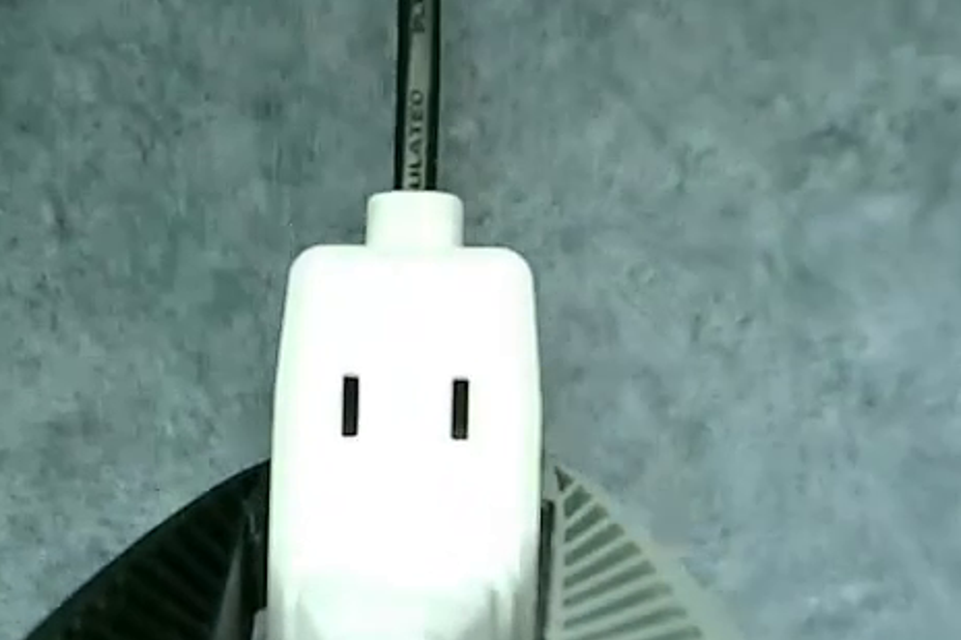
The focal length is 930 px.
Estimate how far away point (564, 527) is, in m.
0.112
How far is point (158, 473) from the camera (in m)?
0.136
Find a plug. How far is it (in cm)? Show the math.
Position in the image: (406, 435)
Edges: (272, 488), (537, 496)
Size in the image = sqrt((537 - 272)^2 + (496 - 488)^2) = 265 px
Actual size: about 3.2 cm
Depth = focal length * actual size / size in the image = 930 * 3.2 / 265 = 11.2 cm
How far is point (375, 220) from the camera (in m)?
0.118
